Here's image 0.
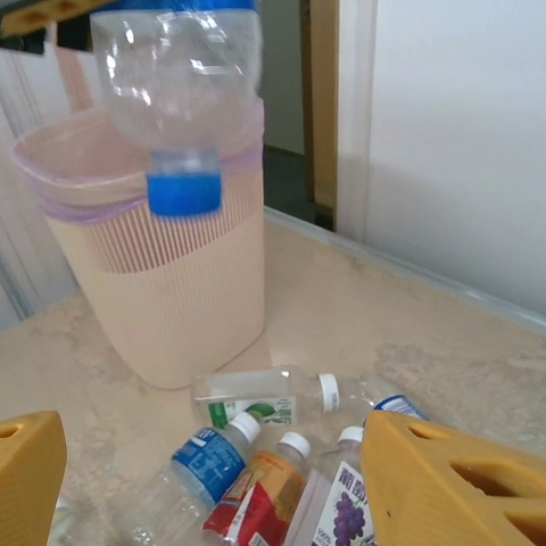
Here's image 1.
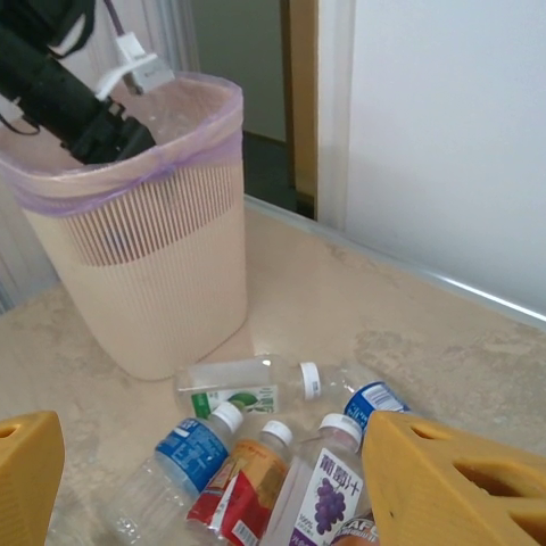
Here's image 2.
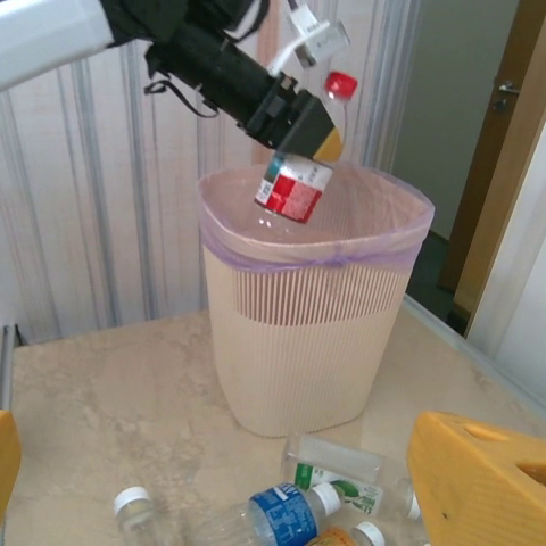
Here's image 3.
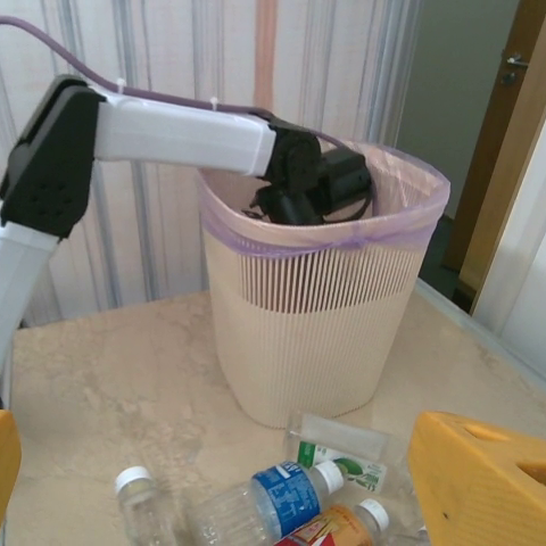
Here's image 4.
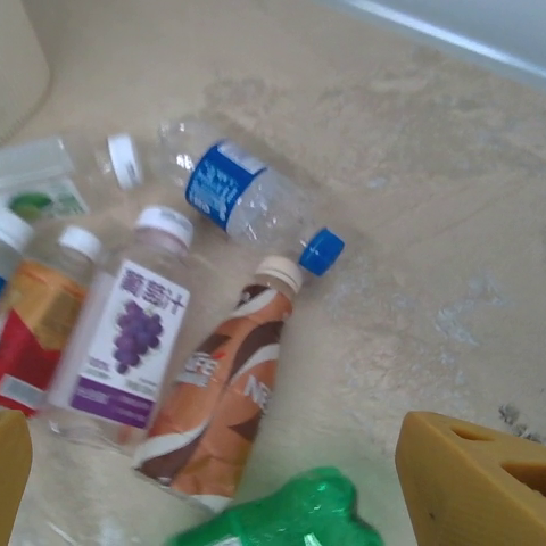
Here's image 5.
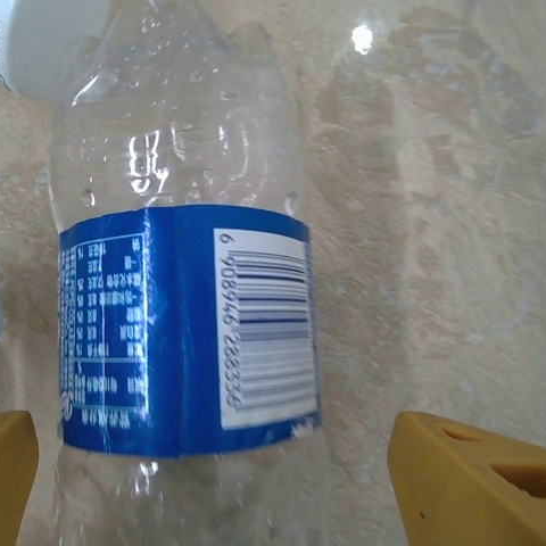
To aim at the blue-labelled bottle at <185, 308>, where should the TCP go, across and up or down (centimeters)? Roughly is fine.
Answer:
Left: 0 centimetres and up: 3 centimetres.
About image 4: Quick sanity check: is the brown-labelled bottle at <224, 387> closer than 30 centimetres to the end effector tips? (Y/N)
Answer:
Y.
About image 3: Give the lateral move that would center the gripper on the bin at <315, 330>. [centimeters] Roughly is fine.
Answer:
Right: 11 centimetres.
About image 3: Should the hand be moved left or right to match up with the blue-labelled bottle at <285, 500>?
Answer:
Right.
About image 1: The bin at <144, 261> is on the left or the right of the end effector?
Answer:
Left.
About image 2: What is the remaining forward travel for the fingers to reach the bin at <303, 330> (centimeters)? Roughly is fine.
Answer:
Approx. 34 centimetres.
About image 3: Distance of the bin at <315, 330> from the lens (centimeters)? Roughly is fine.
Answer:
Approx. 49 centimetres.
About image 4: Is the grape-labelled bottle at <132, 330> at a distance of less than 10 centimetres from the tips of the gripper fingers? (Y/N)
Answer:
N.
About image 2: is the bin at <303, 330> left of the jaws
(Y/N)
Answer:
N.
